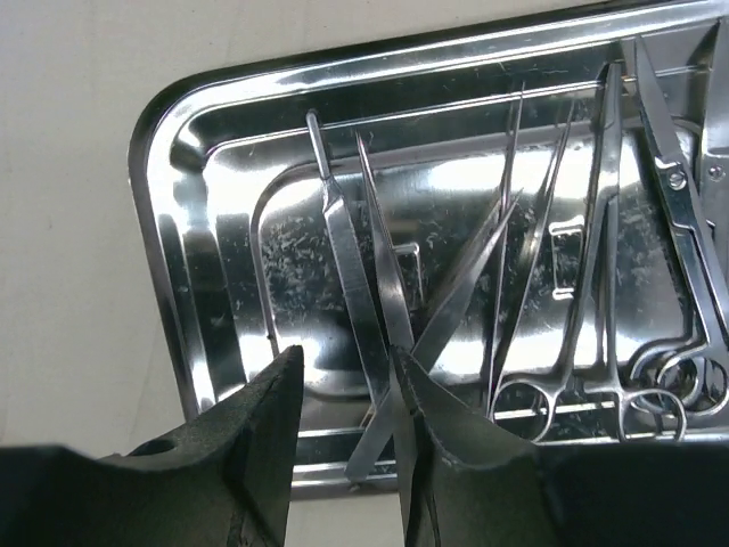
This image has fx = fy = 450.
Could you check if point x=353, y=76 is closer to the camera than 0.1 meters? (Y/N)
N.

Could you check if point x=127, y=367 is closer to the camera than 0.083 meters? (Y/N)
N.

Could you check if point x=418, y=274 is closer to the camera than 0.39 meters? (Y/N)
Y.

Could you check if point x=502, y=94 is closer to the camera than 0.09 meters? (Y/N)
N.

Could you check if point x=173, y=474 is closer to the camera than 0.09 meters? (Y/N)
Y.

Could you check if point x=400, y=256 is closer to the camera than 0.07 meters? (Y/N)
N.

